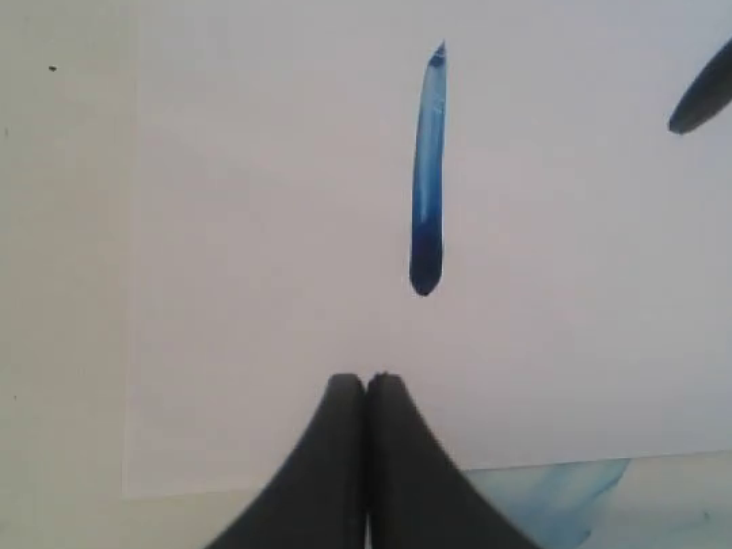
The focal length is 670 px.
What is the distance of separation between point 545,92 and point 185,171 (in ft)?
0.478

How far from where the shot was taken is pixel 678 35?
292mm

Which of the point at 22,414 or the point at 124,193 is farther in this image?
the point at 124,193

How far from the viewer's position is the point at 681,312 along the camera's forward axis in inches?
9.83

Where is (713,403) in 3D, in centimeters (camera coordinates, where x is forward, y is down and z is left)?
(24.1, 4.5, -12.2)

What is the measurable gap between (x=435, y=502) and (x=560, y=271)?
180 millimetres

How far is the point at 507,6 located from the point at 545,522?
0.200 meters

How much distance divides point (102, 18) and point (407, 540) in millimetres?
229

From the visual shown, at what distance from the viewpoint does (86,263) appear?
0.693 feet

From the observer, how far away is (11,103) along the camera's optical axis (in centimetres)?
22.2

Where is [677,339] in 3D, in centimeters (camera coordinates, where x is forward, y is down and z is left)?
(24.6, 2.3, -11.2)

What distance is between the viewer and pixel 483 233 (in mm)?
243

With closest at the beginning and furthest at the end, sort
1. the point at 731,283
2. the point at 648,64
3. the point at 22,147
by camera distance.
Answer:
the point at 22,147 < the point at 731,283 < the point at 648,64

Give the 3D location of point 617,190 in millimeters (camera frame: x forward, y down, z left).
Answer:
(261, -33, -98)

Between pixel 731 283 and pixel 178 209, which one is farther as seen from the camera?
pixel 731 283

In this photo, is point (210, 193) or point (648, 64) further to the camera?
point (648, 64)

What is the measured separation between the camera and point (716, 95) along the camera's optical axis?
285 mm

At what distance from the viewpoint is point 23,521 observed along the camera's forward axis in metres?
0.187

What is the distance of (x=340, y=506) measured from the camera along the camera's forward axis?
77 mm

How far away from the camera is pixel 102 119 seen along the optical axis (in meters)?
0.227

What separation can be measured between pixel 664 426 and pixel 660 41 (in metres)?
0.164

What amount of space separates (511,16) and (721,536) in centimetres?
20.7

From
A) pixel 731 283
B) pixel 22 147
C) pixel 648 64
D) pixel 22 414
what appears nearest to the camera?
pixel 22 414
